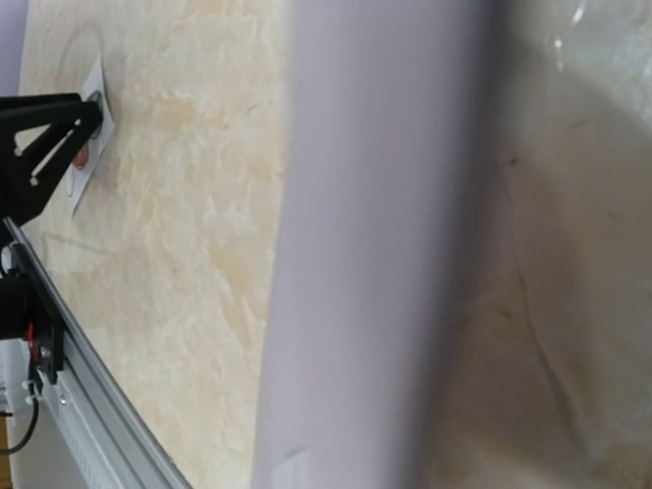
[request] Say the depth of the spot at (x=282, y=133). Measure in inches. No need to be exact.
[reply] About 7 inches
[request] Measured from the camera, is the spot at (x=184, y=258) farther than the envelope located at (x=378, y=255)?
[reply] Yes
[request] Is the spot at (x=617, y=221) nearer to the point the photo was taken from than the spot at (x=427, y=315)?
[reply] Yes
